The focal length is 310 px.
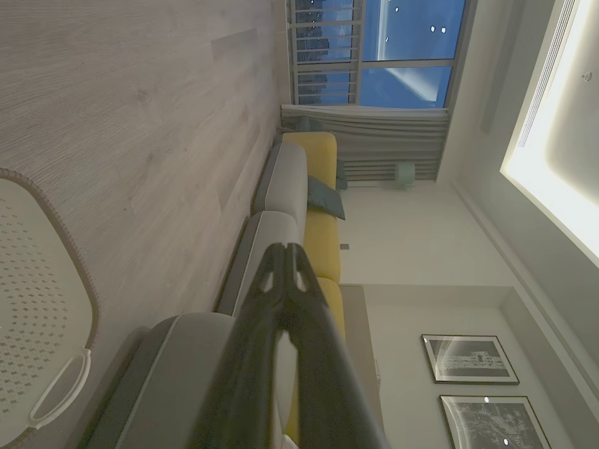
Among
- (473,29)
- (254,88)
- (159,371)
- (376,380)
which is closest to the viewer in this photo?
(159,371)

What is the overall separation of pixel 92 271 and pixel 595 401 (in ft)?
9.383

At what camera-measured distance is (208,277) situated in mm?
1377

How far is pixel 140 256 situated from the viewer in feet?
2.785

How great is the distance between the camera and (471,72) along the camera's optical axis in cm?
326.4

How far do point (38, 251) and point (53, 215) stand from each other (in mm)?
67

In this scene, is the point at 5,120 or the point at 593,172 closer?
the point at 5,120

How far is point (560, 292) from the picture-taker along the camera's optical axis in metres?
2.502

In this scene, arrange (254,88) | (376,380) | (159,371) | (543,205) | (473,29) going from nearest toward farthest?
(159,371) → (376,380) → (254,88) → (543,205) → (473,29)

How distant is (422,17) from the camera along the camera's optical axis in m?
3.369

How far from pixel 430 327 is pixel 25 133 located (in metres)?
2.876

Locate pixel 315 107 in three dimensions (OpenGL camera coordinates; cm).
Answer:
(19.4, 148.5, -382.0)

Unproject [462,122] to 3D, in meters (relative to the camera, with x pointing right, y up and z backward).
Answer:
(1.935, 1.216, -3.598)

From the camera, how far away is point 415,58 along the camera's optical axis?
11.933ft

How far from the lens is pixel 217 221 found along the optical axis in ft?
4.914

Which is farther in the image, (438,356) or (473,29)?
(473,29)

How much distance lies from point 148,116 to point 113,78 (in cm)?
16.7

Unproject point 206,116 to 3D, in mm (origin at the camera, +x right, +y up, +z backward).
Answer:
(-414, 483, -1331)

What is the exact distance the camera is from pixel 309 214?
9.831 feet

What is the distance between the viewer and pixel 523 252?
2.911 metres

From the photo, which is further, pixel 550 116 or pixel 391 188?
pixel 391 188

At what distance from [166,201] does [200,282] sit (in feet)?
1.446

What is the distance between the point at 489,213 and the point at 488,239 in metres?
0.411
